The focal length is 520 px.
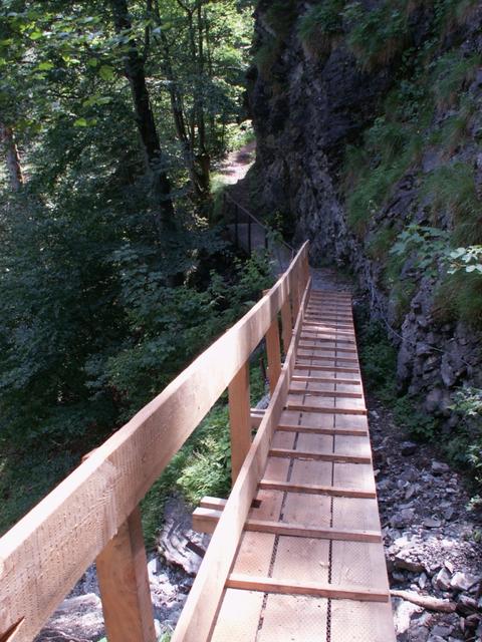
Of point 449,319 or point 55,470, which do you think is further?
point 55,470

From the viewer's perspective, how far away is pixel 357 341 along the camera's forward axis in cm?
862

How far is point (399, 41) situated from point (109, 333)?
9461mm

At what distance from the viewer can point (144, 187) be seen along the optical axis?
13.3m

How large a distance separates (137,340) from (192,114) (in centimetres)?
909

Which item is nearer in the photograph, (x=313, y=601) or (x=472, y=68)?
(x=313, y=601)

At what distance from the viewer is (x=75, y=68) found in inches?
483

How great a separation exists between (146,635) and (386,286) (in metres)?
7.73

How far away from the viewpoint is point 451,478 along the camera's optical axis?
4.52m

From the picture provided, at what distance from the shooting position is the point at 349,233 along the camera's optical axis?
12.6m

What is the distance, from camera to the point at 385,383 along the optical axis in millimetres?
6824

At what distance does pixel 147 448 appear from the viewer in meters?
1.40

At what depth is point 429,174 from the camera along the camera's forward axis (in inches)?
317

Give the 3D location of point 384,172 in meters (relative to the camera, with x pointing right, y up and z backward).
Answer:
(2.91, 3.03, -10.60)

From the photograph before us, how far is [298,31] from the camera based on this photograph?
50.9ft

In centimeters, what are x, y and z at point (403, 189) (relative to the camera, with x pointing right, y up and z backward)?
(281, 228, -902)

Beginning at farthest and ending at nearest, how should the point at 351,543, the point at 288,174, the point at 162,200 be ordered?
the point at 288,174 > the point at 162,200 > the point at 351,543

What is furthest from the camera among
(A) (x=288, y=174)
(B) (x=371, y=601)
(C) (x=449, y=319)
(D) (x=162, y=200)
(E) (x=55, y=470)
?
(A) (x=288, y=174)

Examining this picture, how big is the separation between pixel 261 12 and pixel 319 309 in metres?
13.5

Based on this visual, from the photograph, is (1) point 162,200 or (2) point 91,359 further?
(1) point 162,200

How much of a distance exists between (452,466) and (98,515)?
4.30 m

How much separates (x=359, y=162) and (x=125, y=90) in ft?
21.8

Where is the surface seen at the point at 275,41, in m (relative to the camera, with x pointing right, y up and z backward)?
(1.16, 9.35, -17.44)
